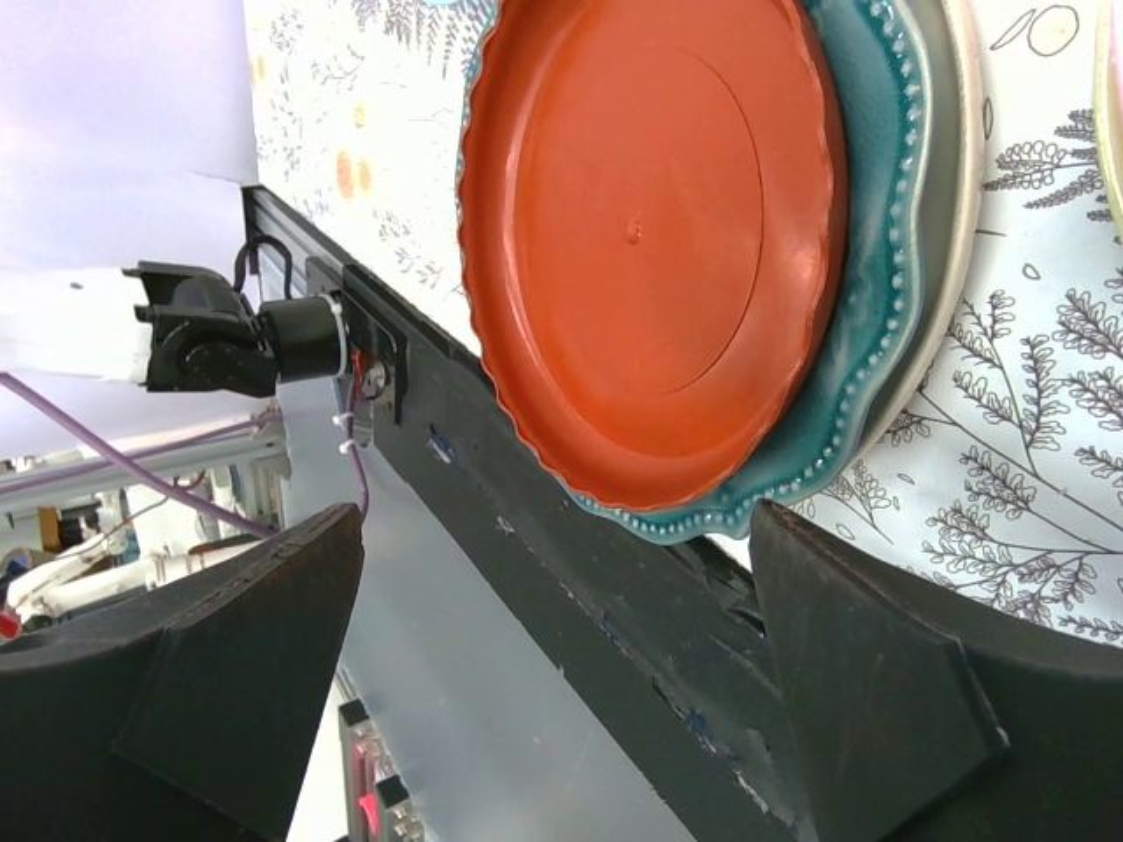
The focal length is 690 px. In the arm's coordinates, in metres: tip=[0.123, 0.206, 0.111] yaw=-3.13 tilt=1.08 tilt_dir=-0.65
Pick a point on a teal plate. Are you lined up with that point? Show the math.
Teal plate: pixel (871, 35)
Where the gripper would land if it went straight down: (732, 467)
Gap right in the picture ~ 0.021 m
Gap up in the picture ~ 0.097 m
Picture right, in the arm's axes = (cos(yaw), sin(yaw)) = (cos(-3.13), sin(-3.13)) = (-1.000, -0.012)
Picture up, in the arm's axes = (-sin(yaw), cos(yaw)) = (0.012, -1.000)
Move = gap right * picture right + gap up * picture up = 0.021 * (-1.000, -0.012) + 0.097 * (0.012, -1.000) = (-0.020, -0.097) m
Target = tip + move = (0.123, 0.206) + (-0.020, -0.097) = (0.103, 0.109) m
Distance to move = sqrt((-0.020)**2 + (-0.097)**2) = 0.099 m
Lined up (within 0.02 m)? 0.099 >= 0.02, so no
